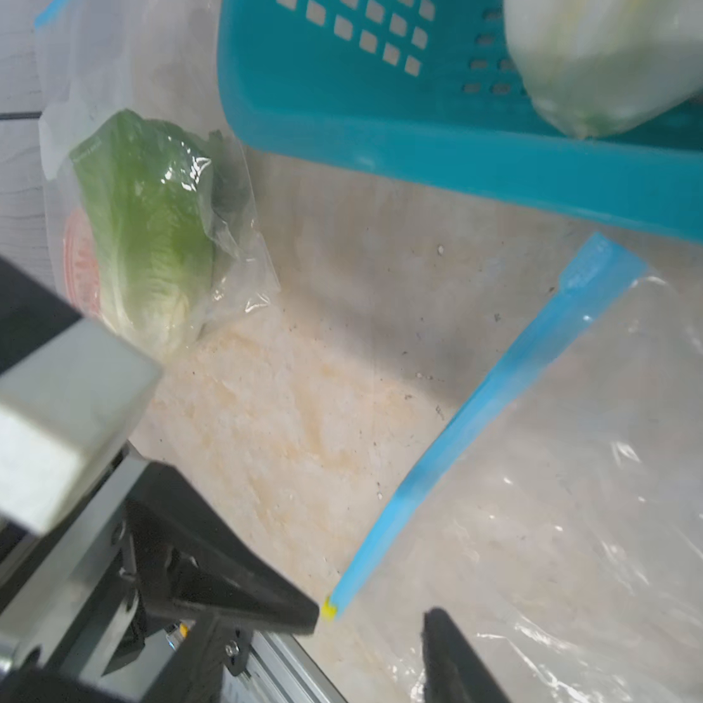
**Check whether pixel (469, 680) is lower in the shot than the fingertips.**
Yes.

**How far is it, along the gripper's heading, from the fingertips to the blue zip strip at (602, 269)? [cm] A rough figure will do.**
It's 11 centimeters.

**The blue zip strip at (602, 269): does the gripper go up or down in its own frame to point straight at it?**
Go up.

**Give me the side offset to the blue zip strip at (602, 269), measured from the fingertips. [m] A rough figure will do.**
Around 0.11 meters right.

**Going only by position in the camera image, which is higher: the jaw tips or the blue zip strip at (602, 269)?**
In the camera image, the blue zip strip at (602, 269) appears higher than the jaw tips.

